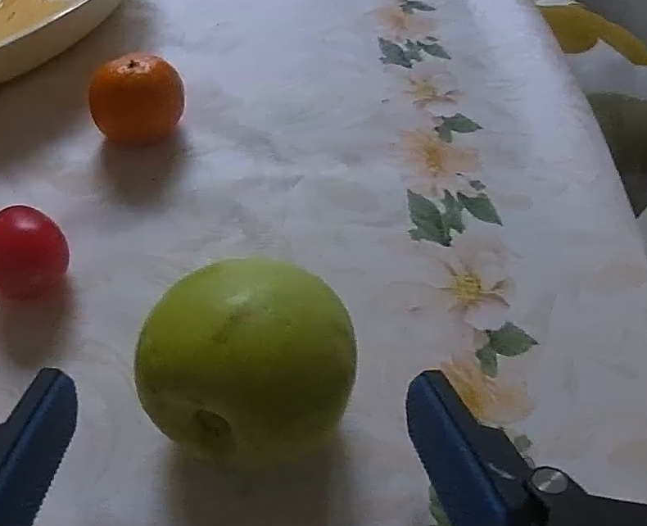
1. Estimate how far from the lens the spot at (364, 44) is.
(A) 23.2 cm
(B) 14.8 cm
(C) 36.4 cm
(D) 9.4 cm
A
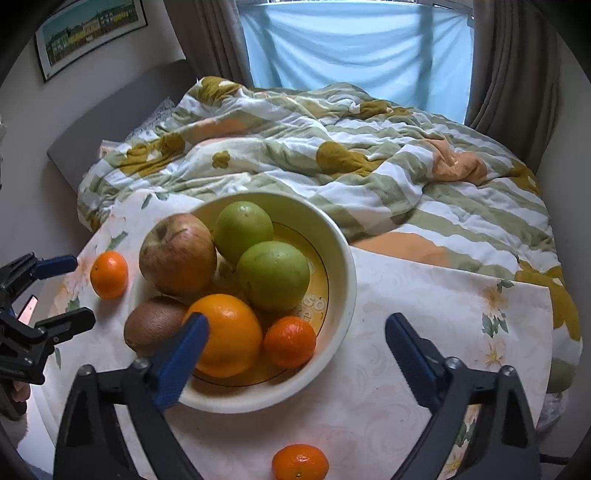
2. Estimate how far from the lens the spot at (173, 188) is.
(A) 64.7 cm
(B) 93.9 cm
A
